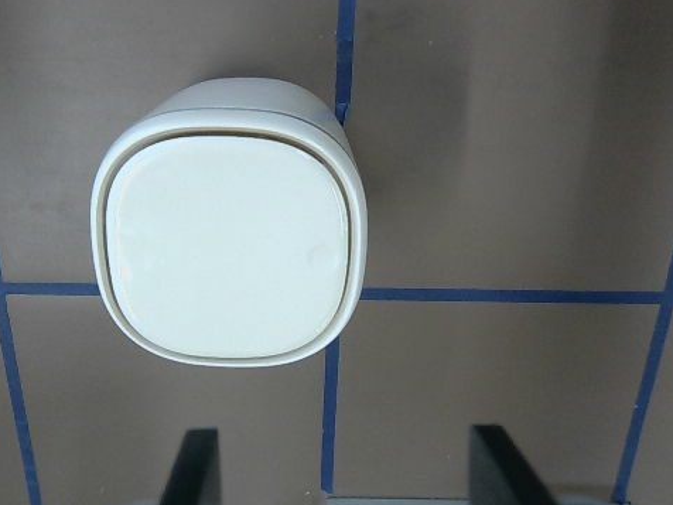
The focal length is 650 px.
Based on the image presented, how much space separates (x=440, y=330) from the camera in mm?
482

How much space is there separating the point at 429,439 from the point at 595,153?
0.249m

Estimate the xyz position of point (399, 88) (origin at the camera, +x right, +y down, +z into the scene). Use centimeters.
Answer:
(3.9, -10.3, 40.7)

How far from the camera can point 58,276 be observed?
1.498ft

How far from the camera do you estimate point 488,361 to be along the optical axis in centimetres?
49.4

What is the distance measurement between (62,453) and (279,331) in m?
0.303

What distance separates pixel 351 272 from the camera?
312 millimetres

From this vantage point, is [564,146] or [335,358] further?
[335,358]

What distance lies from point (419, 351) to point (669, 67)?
249mm

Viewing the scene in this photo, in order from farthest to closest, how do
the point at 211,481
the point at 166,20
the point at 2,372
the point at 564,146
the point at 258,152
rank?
the point at 2,372 → the point at 564,146 → the point at 166,20 → the point at 258,152 → the point at 211,481

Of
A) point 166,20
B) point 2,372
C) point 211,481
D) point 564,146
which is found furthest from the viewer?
point 2,372

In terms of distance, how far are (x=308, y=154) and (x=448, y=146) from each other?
6.42 inches

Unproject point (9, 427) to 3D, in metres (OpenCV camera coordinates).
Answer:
(-0.259, 0.139, 0.511)

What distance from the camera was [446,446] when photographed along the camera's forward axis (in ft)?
1.728

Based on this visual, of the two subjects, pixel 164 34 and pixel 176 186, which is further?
pixel 164 34

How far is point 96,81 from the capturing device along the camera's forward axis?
39.9cm

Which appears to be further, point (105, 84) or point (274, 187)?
point (105, 84)

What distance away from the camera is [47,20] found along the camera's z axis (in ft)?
1.253

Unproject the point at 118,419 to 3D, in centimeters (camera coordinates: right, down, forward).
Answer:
(-17.1, 13.0, 50.9)

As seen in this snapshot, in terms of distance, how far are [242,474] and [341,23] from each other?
358 millimetres

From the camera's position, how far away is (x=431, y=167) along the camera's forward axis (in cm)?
43.0

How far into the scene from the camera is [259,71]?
40.0 cm

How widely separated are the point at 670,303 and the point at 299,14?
327 millimetres
